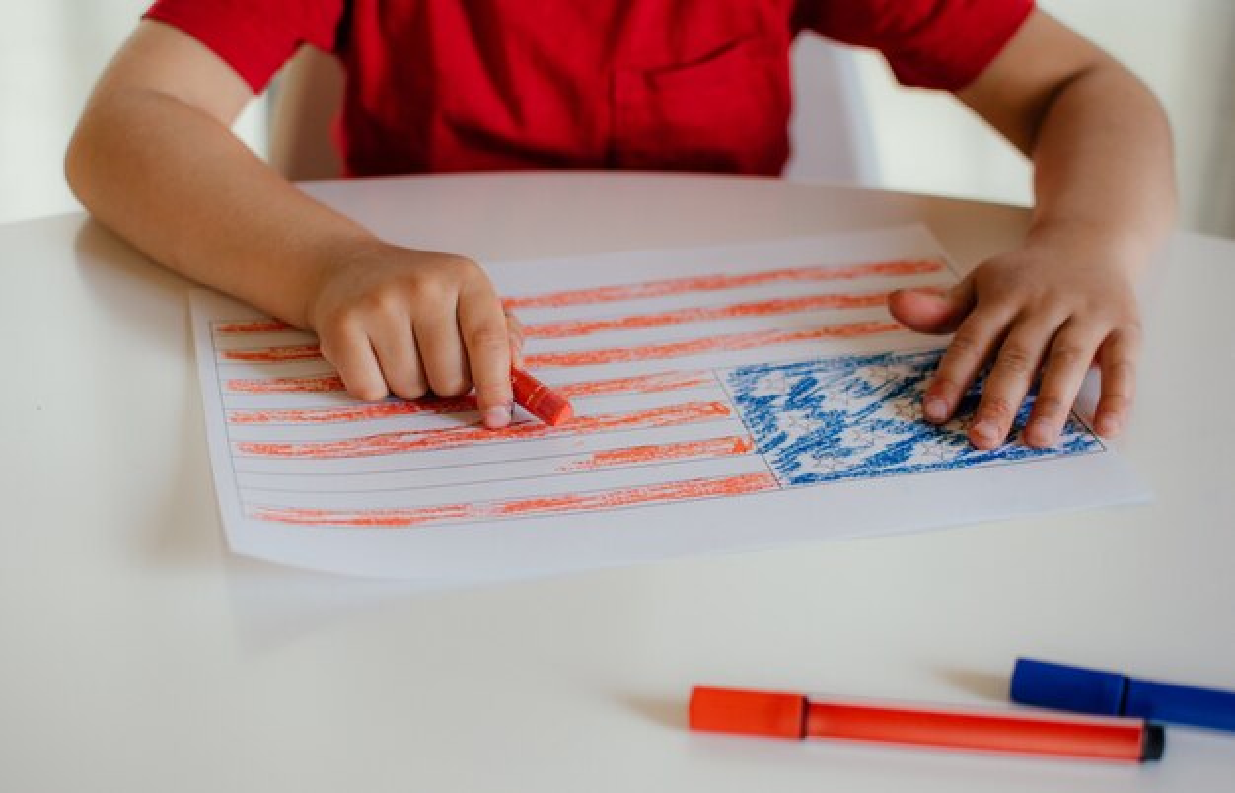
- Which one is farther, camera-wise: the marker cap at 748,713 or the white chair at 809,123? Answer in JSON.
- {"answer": "white chair"}
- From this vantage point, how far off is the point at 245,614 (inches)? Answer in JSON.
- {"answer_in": 26}
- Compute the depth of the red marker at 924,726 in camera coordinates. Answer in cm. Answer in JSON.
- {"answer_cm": 61}
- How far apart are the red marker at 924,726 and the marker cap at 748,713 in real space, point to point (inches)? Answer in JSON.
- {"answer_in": 2}
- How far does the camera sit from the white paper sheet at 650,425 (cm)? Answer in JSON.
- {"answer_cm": 74}
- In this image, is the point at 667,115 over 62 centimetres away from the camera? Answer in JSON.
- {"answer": true}
